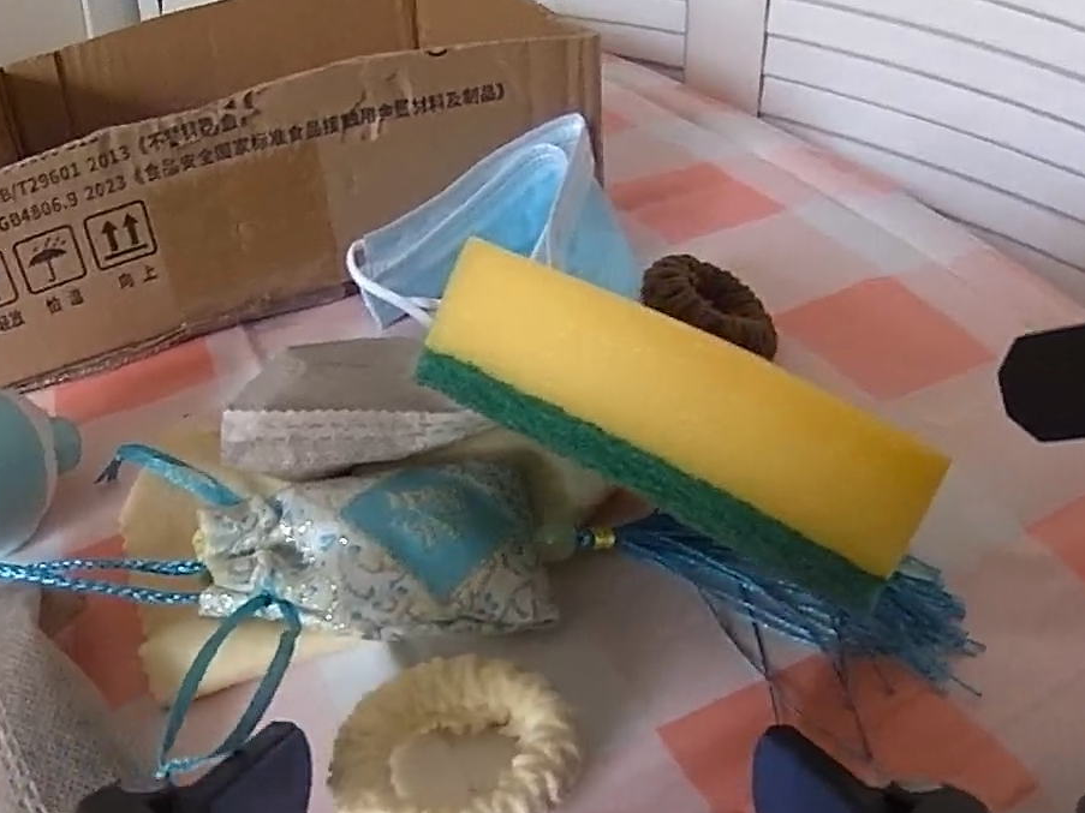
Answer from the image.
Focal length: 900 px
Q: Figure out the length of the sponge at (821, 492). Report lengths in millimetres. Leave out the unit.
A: 98
